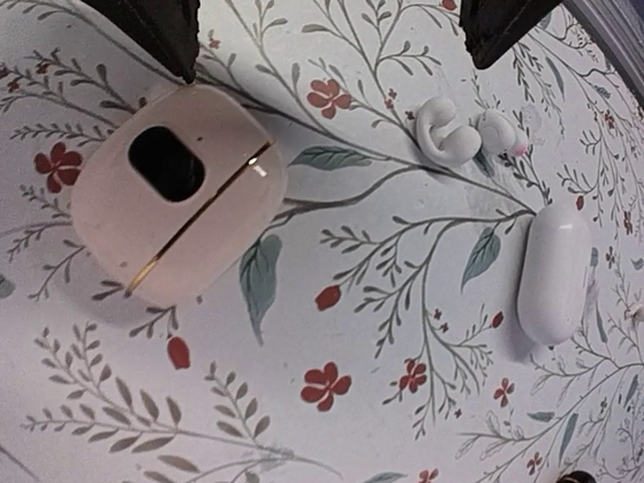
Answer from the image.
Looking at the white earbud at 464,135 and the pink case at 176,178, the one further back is the white earbud.
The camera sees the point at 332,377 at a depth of 4.8 in.
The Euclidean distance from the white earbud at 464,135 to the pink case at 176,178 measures 4.1 in.
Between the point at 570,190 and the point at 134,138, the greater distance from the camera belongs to the point at 570,190.
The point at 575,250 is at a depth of 5.9 in.
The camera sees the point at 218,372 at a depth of 4.2 in.
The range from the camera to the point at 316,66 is 5.0 in.
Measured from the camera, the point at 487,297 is 6.1 in away.
